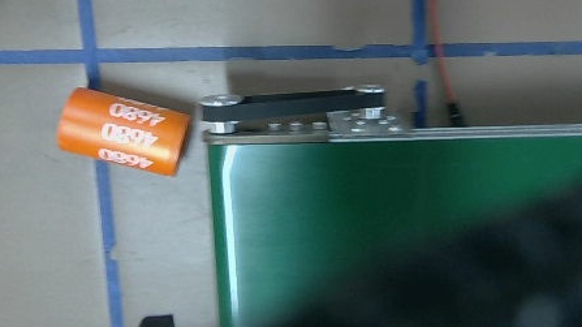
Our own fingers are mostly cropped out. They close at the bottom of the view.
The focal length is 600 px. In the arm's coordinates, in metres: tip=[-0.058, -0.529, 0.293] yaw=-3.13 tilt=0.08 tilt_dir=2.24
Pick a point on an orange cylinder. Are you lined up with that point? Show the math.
Orange cylinder: pixel (106, 127)
Going straight down, the gripper lands at: (312, 137)
Gap right in the picture ≈ -0.137 m
Gap up in the picture ≈ 0.006 m
Picture right, in the arm's axes = (cos(yaw), sin(yaw)) = (cos(-3.13), sin(-3.13)) = (-1.000, -0.012)
Picture up, in the arm's axes = (-sin(yaw), cos(yaw)) = (0.012, -1.000)
Move = gap right × picture right + gap up × picture up = -0.137 × (-1.000, -0.012) + 0.006 × (0.012, -1.000) = (0.137, -0.004) m
Goal = tip + move = (-0.058, -0.529) + (0.137, -0.004) = (0.079, -0.533) m
Distance to move = √(0.137² + (-0.004)²) = 0.137 m
Lined up (within 0.02 m)? 0.137 ≥ 0.02, so no
